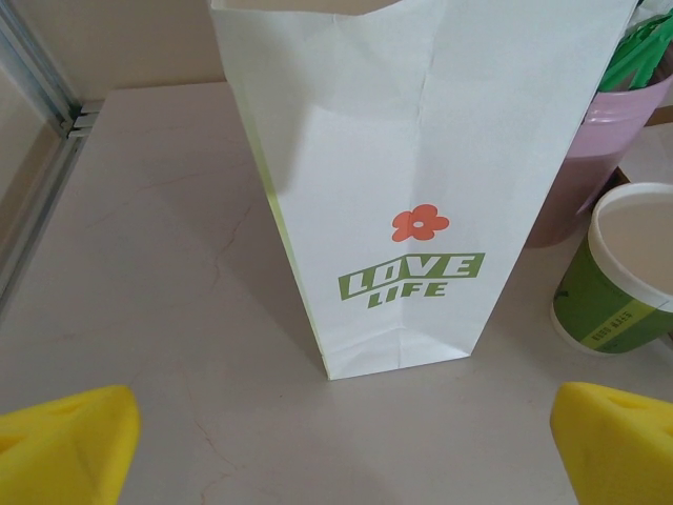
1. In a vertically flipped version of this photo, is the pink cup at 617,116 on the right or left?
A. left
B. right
B
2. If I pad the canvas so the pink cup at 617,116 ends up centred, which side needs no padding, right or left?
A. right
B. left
B
